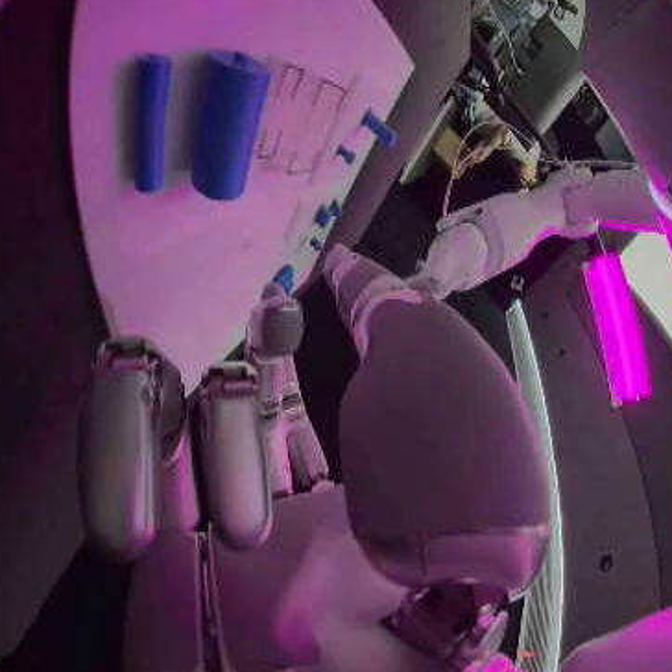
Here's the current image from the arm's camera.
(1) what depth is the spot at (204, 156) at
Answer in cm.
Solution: 10.4 centimetres
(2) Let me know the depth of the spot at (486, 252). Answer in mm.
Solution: 362 millimetres
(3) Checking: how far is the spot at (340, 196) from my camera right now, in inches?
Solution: 15.0 inches
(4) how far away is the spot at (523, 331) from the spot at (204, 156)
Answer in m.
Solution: 3.308 metres
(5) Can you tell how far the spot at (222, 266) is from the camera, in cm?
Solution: 21.5 centimetres
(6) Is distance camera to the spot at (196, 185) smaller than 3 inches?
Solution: nope
